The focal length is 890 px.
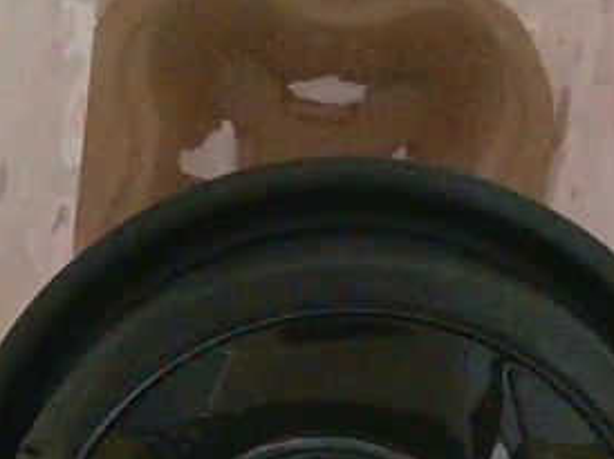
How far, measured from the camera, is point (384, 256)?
0.274ft

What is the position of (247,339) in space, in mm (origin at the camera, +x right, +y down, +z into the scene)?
(-6, 10, 84)

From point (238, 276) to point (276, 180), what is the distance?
13mm

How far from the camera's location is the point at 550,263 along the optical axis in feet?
0.31

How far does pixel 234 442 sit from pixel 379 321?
18 millimetres

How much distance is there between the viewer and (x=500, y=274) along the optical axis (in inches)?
3.39

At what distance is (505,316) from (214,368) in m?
0.03

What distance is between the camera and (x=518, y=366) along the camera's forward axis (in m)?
0.08

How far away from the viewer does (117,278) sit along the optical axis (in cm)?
9.4

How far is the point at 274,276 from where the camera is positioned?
83 millimetres

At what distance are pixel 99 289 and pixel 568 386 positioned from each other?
0.05 metres

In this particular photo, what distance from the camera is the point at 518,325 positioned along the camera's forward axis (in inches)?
3.27

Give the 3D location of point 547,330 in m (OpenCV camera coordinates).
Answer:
(0.023, 0.010, 0.083)

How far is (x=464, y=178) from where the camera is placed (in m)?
0.09

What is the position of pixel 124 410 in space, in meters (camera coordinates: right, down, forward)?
(-0.017, 0.017, 0.084)

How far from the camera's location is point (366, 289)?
83mm
